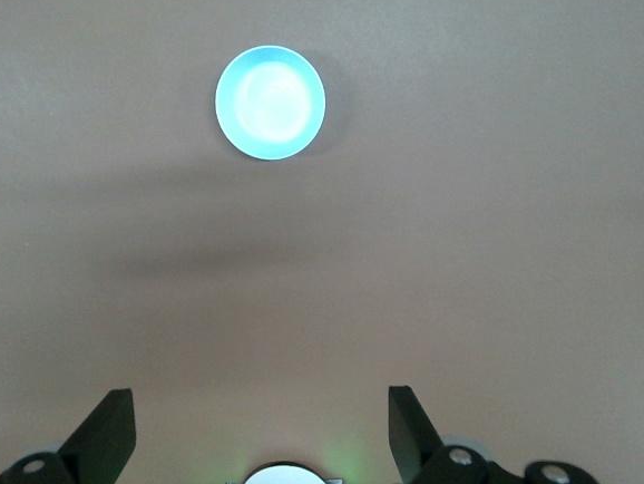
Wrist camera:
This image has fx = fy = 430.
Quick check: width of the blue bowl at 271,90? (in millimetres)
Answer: 124 mm.
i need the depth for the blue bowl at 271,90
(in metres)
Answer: 0.498 m.
